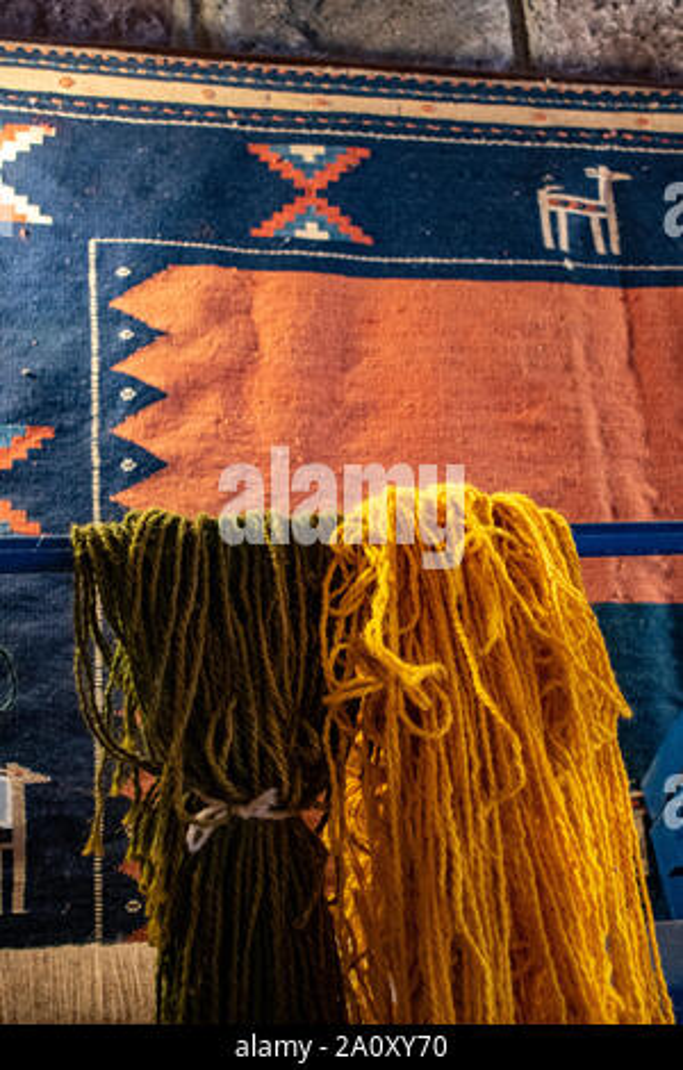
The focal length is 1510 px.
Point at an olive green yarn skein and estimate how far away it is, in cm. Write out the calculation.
Pixel: (203, 743)
Opposite edges: (171, 515), (258, 1021)
Size in the image = sqrt((258 - 171)^2 + (1021 - 515)^2) = 513 px
Actual size ≈ 54.8 cm
Depth = focal length * actual size / size in the image = 1510 * 54.8 / 513 = 161.3 cm
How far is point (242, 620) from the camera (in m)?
1.633
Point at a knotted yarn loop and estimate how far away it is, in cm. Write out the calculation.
Pixel: (233, 811)
Opposite edges: (187, 832), (276, 802)
Size in the image = sqrt((276 - 187)^2 + (832 - 802)^2) = 94 px
Actual size ≈ 10.0 cm
Depth = focal length * actual size / size in the image = 1510 * 10.0 / 94 = 160.6 cm
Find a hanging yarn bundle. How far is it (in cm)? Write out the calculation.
Pixel: (481, 777)
Opposite edges: (431, 490), (517, 1018)
Size in the image = sqrt((517 - 431)^2 + (1018 - 490)^2) = 535 px
Actual size ≈ 57.4 cm
Depth = focal length * actual size / size in the image = 1510 * 57.4 / 535 = 162.0 cm
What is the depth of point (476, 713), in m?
1.616
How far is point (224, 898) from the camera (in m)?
1.600
